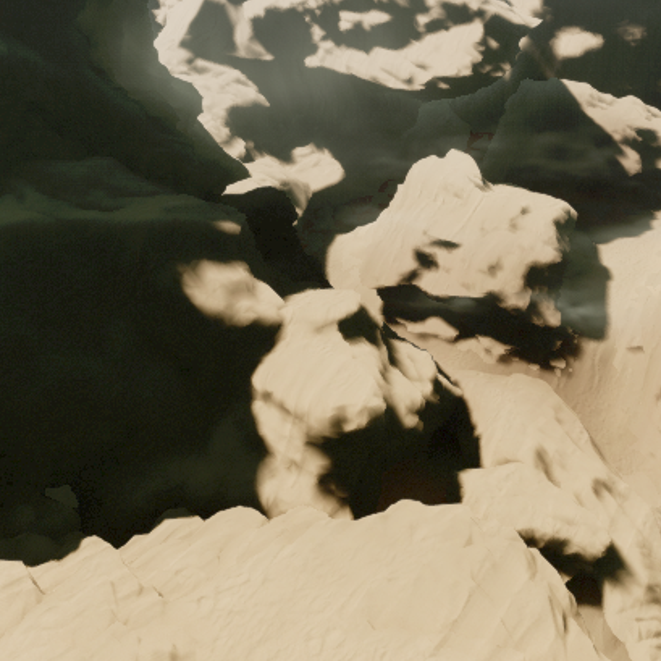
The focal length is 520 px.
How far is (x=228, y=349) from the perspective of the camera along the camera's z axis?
994 inches

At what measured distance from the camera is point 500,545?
682 inches

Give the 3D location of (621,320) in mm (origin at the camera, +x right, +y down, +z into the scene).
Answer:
(21724, -670, 36686)

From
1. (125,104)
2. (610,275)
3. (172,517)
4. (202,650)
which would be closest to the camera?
(202,650)

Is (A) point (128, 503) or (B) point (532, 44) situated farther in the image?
(B) point (532, 44)

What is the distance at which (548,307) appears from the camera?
1434 inches

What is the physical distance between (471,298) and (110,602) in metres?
30.0

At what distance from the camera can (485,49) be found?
4785 centimetres

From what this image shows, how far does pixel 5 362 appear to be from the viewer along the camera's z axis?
21425mm

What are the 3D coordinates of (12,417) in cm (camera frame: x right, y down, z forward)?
(-1204, 341, 2085)

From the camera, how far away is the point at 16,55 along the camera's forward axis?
27997 millimetres

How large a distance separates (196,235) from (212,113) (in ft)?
107

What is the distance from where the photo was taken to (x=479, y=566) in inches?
643

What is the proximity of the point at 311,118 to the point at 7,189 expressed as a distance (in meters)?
40.0

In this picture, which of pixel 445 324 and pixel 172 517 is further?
pixel 445 324

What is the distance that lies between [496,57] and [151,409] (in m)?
44.8

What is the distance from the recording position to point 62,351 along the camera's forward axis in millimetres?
22588

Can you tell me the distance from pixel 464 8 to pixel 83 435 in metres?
49.6

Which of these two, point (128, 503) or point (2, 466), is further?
point (128, 503)

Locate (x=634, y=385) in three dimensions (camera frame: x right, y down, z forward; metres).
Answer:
(20.41, 3.72, 32.72)

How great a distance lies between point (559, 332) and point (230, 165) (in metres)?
27.1

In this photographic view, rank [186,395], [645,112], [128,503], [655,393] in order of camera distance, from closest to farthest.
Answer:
[128,503]
[186,395]
[655,393]
[645,112]

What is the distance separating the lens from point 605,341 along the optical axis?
36.3 m
